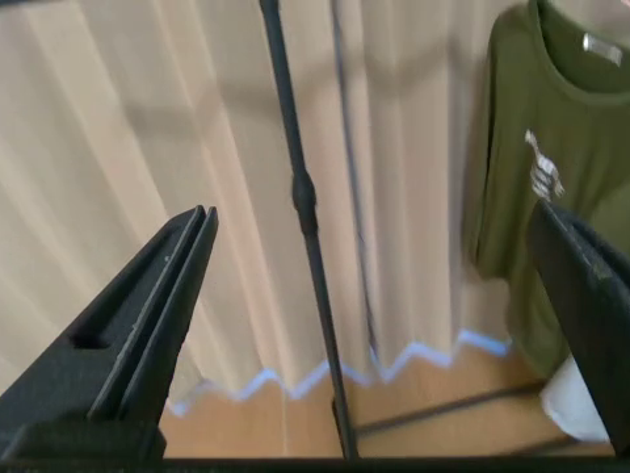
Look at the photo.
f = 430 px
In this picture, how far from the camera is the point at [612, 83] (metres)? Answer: 0.48 metres.
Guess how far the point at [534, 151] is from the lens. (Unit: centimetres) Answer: 58 centimetres.
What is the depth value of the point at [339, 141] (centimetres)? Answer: 73 centimetres.
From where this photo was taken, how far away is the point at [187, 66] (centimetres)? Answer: 67 centimetres.
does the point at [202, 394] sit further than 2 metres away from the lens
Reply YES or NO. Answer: NO.
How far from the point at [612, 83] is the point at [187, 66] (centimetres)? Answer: 59 centimetres.
